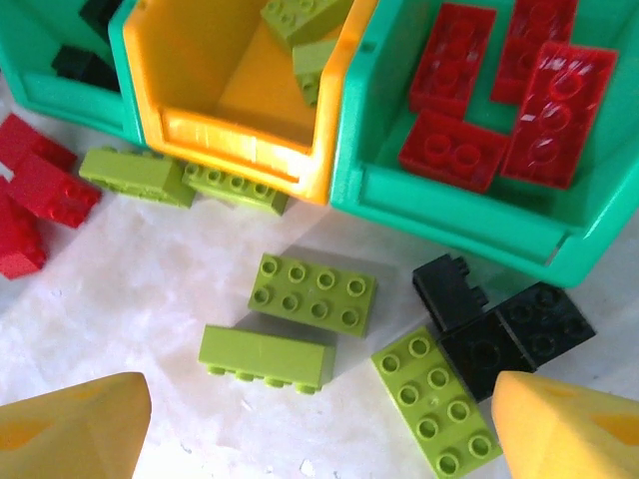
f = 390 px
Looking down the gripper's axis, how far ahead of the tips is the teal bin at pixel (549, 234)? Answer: 0.082 m
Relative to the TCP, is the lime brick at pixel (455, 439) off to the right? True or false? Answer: true
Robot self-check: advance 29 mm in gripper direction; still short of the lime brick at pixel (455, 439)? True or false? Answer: true
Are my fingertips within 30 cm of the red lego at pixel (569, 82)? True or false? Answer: true
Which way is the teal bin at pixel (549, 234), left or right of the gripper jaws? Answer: right
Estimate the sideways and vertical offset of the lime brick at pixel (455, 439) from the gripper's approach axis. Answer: right: 0.060 m, then down: 0.081 m
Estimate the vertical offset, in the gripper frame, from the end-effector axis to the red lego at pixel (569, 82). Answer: up: 0.061 m
